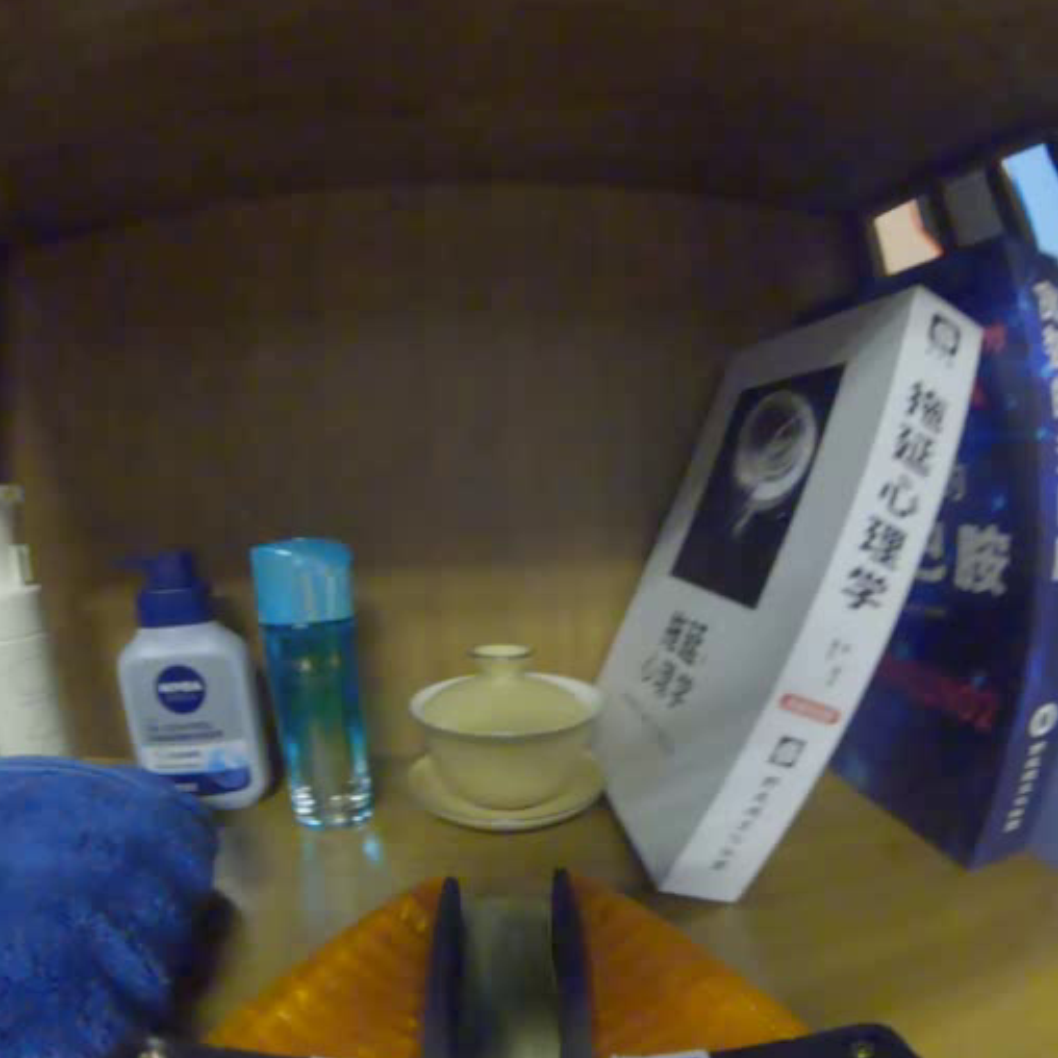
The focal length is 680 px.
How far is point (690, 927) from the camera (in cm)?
19.7
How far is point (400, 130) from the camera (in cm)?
24.0
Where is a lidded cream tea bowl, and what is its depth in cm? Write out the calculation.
Location: (507, 738)
Opposite edges: (421, 737), (594, 737)
Span in pixels = 594 - 421 = 173 px
Real span ~ 6.7 cm
Depth = focal length * real span / span in pixels = 680 * 6.7 / 173 = 26.3 cm
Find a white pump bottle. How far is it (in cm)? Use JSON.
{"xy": [9, 625], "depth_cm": 25.6}
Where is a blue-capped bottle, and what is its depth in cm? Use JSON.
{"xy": [186, 686], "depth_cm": 27.4}
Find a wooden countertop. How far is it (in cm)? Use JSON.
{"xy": [992, 992], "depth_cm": 13.3}
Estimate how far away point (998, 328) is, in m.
0.165
